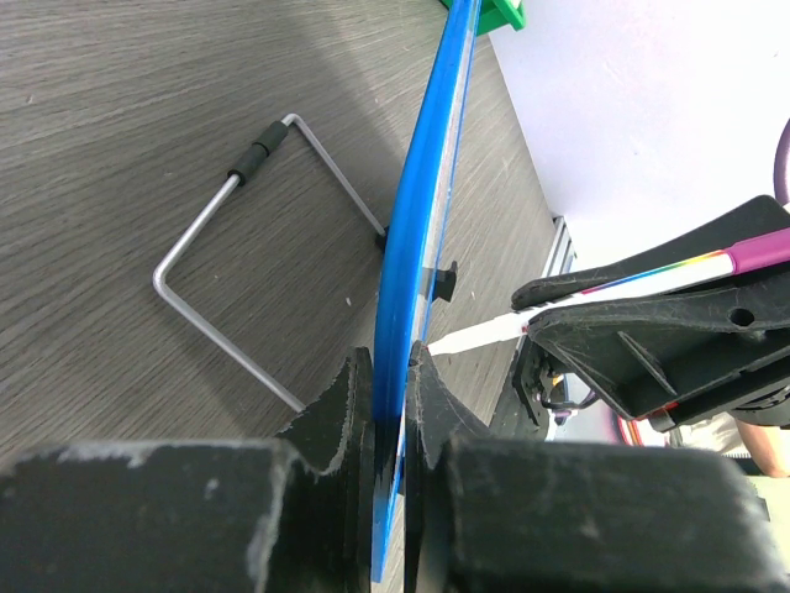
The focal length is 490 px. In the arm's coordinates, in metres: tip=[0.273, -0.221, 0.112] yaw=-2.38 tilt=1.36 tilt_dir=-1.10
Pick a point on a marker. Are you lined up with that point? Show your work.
Marker: at (769, 250)
Spot straight below the gripper: (199, 389)
Offset right in the picture ≈ 0.111 m
Offset up in the picture ≈ 0.048 m
Picture right, in the arm's axes = (cos(yaw), sin(yaw)) = (cos(-2.38), sin(-2.38)) = (-0.724, -0.690)
Picture up, in the arm's axes = (-sin(yaw), cos(yaw)) = (0.690, -0.724)
Move = offset right × picture right + offset up × picture up = 0.111 × (-0.724, -0.690) + 0.048 × (0.690, -0.724) = (-0.047, -0.111) m
New position = tip + move = (0.273, -0.221) + (-0.047, -0.111) = (0.226, -0.332) m
Distance to move = √((-0.047)² + (-0.111)²) = 0.121 m
Lined up (within 0.02 m)? 0.121 ≥ 0.02, so no
